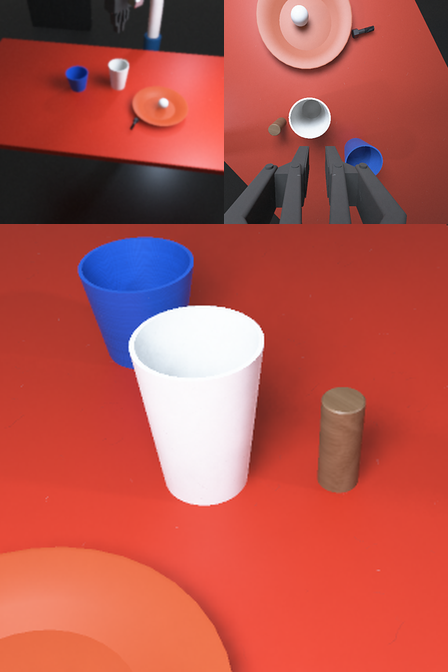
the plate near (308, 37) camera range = 35 cm
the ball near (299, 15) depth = 30 cm
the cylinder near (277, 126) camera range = 31 cm
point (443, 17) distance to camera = 117 cm
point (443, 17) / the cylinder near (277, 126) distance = 149 cm
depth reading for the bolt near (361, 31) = 35 cm
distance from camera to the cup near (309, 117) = 38 cm
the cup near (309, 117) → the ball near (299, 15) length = 24 cm
